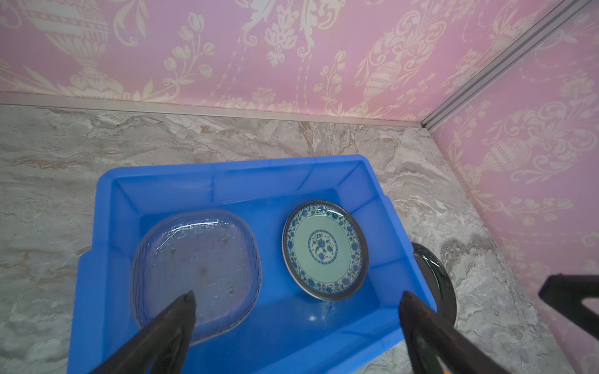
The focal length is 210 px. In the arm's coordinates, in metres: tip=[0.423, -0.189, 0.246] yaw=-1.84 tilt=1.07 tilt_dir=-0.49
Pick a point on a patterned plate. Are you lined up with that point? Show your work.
Patterned plate: pixel (325, 250)
Spot straight below the gripper: (235, 315)
Offset right in the picture ~ 0.134 m
Offset up in the picture ~ 0.089 m
Picture right, in the arm's axes = (cos(yaw), sin(yaw)) = (cos(-1.84), sin(-1.84)) = (-0.266, -0.964)
Picture up, in the arm's axes = (-sin(yaw), cos(yaw)) = (0.964, -0.266)
Move = offset right * picture right + offset up * picture up = 0.134 * (-0.266, -0.964) + 0.089 * (0.964, -0.266) = (0.050, -0.153) m
Target = tip + move = (0.423, -0.189) + (0.050, -0.153) = (0.473, -0.342) m
Distance to move = sqrt(0.050**2 + (-0.153)**2) = 0.161 m
Lined up (within 0.02 m)? 0.161 >= 0.02, so no
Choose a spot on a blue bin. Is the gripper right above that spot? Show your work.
Blue bin: pixel (298, 334)
Spot straight below the gripper: (235, 315)
Offset right in the picture ~ 0.092 m
Offset up in the picture ~ -0.020 m
Picture right, in the arm's axes = (cos(yaw), sin(yaw)) = (cos(-1.84), sin(-1.84)) = (-0.266, -0.964)
Picture up, in the arm's axes = (-sin(yaw), cos(yaw)) = (0.964, -0.266)
Move = offset right * picture right + offset up * picture up = 0.092 * (-0.266, -0.964) + (-0.020) * (0.964, -0.266) = (-0.044, -0.083) m
Target = tip + move = (0.423, -0.189) + (-0.044, -0.083) = (0.379, -0.272) m
Distance to move = sqrt((-0.044)**2 + (-0.083)**2) = 0.094 m
Lined up (within 0.02 m)? 0.094 >= 0.02, so no
